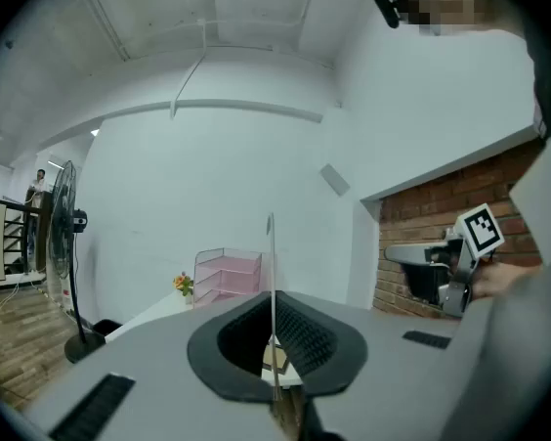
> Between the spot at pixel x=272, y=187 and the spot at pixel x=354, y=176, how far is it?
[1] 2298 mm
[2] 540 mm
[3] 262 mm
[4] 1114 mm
[2]
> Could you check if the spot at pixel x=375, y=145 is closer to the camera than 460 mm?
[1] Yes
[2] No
[2]
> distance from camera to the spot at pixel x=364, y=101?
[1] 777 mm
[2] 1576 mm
[1]
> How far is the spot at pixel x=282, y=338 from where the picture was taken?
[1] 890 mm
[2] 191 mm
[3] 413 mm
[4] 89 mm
[4]
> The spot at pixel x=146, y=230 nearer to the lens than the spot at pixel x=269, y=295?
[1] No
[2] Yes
[1]
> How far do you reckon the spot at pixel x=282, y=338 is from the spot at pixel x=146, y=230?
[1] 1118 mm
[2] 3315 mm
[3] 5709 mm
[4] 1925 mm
[1]
